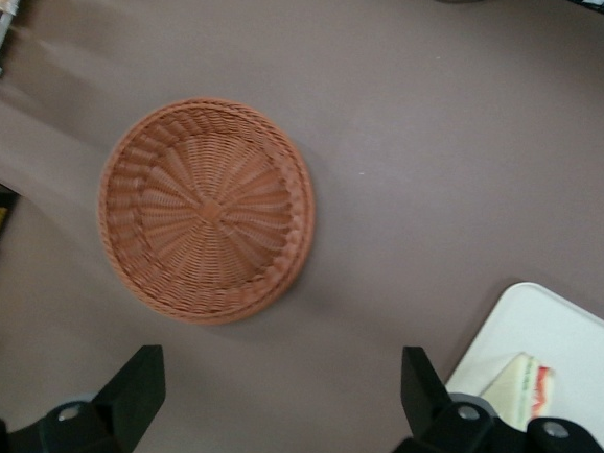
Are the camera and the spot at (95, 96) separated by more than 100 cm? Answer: No.
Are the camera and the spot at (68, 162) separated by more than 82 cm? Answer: No.
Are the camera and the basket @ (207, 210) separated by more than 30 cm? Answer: Yes.
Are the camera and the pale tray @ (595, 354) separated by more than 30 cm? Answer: Yes.
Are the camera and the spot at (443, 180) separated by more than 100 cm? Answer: No.
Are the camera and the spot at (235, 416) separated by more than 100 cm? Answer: No.
